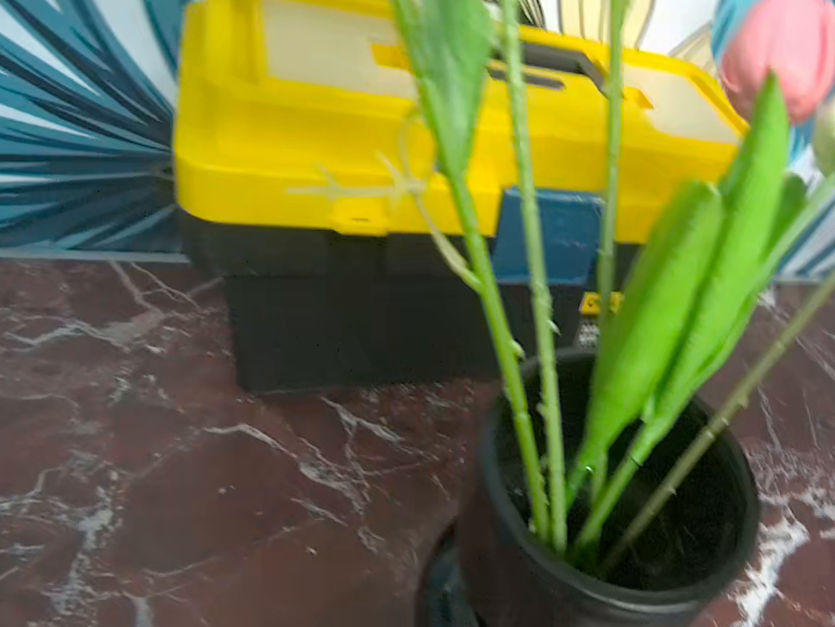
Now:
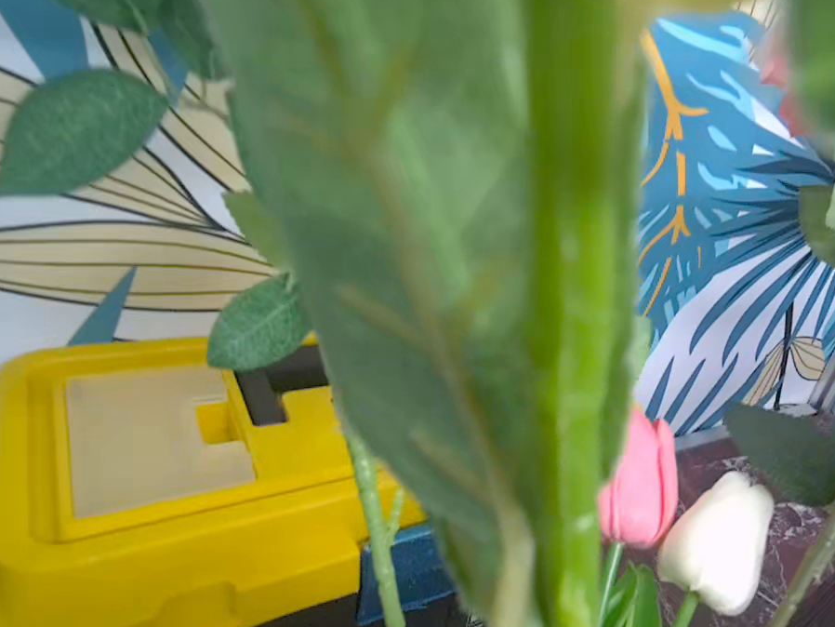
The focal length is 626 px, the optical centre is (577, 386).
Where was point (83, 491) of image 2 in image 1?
[275, 67]
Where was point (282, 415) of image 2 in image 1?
hidden
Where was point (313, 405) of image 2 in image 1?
hidden
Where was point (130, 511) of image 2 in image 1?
[313, 86]
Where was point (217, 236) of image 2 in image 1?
out of view
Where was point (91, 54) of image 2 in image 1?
out of view
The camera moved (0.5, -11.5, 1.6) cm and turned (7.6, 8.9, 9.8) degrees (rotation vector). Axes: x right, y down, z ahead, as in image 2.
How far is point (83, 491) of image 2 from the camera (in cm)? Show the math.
Match in image 1: (275, 67)
Lens distortion: small, but non-square pixels can throw off triangulation
Depth ≈ 26.8 cm
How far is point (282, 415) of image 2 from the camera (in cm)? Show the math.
Match in image 1: hidden, so can't triangulate
Depth ≈ 33.6 cm
